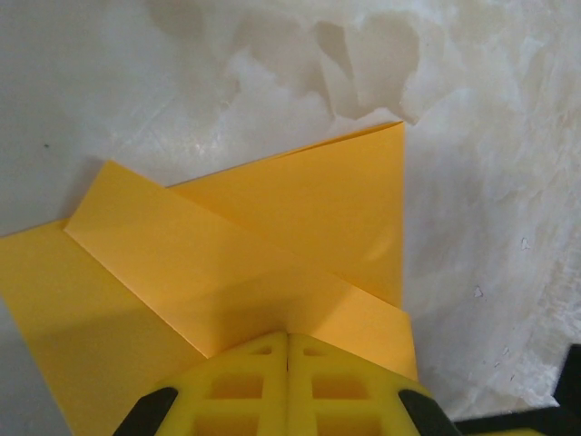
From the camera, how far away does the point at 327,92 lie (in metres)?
0.084

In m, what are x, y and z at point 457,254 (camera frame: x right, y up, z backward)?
(0.072, -0.014, -0.148)

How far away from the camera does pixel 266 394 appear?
0.206ft

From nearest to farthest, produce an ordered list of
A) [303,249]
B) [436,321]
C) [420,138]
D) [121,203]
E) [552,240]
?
[121,203] < [303,249] < [420,138] < [436,321] < [552,240]

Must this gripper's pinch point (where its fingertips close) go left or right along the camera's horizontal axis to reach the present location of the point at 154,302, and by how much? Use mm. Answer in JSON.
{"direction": "left", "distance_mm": 26}

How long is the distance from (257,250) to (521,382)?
0.947 ft

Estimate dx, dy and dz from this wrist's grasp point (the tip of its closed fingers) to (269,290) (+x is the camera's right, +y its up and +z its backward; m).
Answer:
(-0.004, 0.018, 0.008)

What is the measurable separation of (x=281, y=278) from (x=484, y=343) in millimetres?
163

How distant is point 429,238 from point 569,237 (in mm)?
196

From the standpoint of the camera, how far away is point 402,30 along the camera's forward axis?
0.095m

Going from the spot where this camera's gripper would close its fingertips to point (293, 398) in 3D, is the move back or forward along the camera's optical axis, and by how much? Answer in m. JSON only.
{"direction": "back", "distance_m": 0.032}

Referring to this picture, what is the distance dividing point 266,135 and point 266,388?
0.165 ft

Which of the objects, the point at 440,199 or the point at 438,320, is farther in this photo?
the point at 438,320

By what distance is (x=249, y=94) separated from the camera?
7.2 cm

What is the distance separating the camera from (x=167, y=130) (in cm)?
6.4

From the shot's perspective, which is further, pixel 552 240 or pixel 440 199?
pixel 552 240

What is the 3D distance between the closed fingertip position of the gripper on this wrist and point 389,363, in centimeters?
5.7

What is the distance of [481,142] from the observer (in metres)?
0.137

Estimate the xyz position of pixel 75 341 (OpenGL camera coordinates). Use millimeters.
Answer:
(-36, -21, -62)

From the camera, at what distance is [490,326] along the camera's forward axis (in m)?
0.194

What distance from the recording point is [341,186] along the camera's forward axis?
9.4 cm

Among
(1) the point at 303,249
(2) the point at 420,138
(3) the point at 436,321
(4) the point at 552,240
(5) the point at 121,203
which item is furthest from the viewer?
(4) the point at 552,240

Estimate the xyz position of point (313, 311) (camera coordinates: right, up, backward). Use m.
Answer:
(0.008, -0.025, -0.098)

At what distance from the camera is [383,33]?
91mm

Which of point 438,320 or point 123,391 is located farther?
point 438,320

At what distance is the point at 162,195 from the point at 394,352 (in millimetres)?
106

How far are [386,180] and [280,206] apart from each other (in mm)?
39
